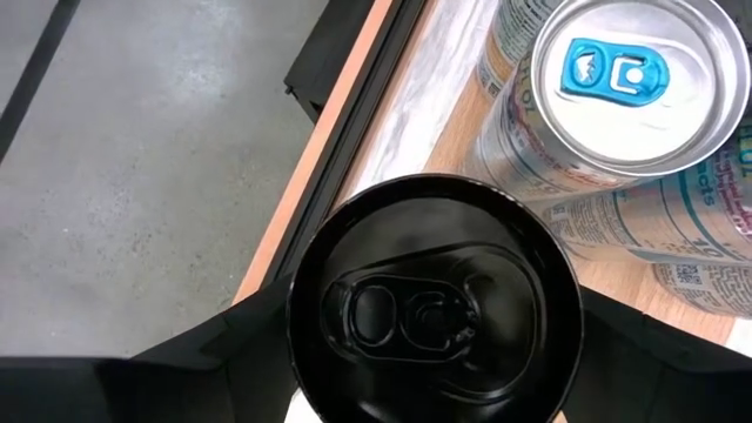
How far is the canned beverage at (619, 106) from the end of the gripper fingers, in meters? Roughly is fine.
0.07 meters.
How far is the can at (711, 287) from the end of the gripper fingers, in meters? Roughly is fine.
0.16 meters.
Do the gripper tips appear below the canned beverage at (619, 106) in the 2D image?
Yes.
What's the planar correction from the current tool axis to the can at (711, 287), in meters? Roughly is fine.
0.15 meters right; 0.04 meters down.
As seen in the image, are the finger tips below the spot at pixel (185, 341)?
No.
